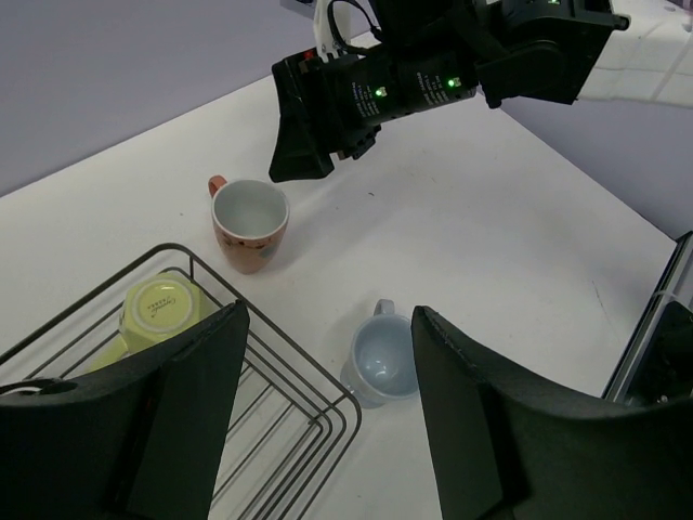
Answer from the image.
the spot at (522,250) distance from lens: 65 cm
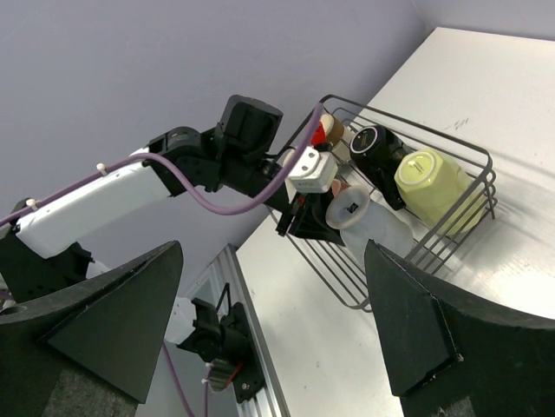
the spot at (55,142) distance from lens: 65 cm
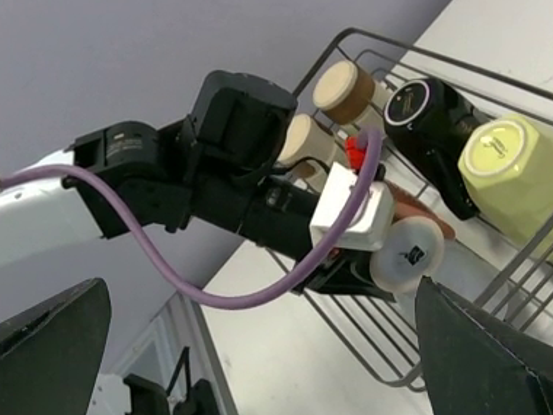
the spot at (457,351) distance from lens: 11 cm
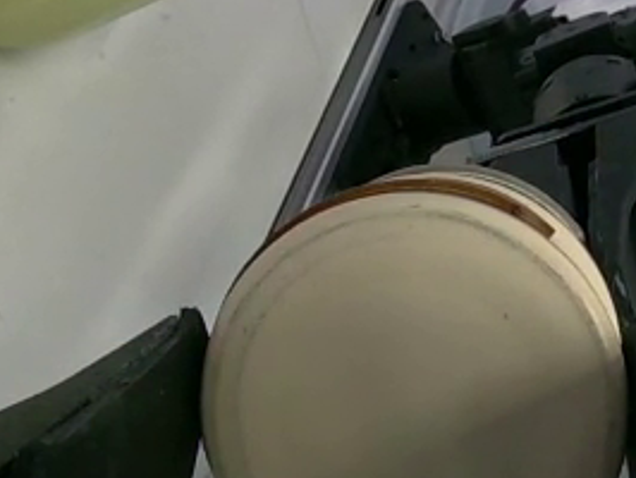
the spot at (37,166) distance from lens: 45 cm
